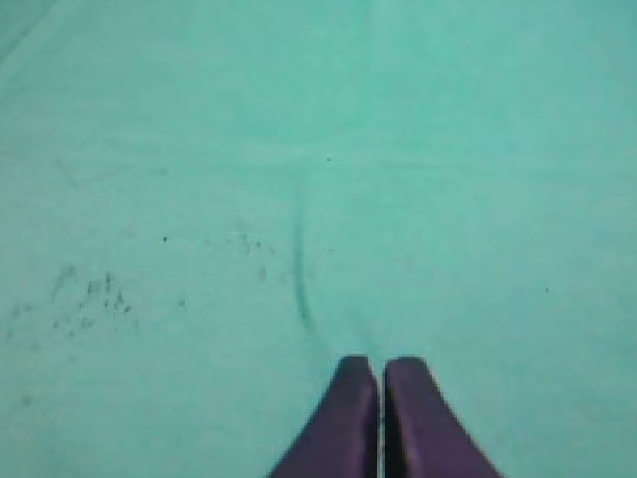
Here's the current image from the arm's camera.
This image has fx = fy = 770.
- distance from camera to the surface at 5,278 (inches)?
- 14.0 inches
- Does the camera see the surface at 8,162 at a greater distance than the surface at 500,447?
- Yep
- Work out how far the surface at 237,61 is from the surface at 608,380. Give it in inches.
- 12.2 inches
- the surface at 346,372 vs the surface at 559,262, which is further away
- The surface at 559,262
